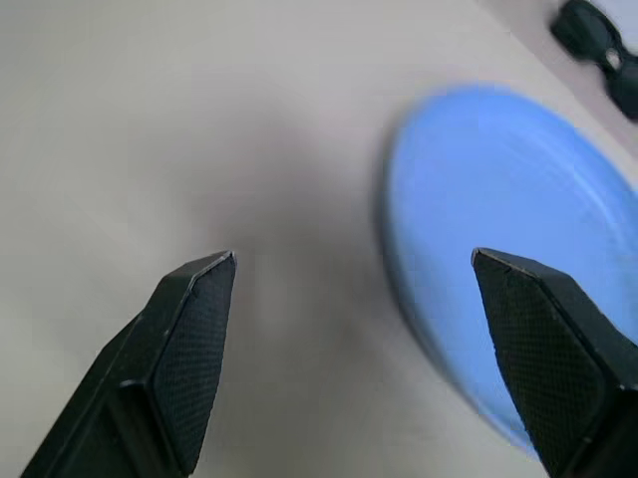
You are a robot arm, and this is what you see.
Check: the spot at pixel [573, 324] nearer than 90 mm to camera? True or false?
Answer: True.
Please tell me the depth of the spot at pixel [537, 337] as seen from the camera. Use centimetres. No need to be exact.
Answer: I'd estimate 7 cm.
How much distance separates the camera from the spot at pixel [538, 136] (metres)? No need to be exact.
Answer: Roughly 0.25 m from the viewpoint.
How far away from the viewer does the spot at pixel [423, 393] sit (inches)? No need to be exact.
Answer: That's 6 in.
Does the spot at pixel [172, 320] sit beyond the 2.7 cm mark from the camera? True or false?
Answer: True.
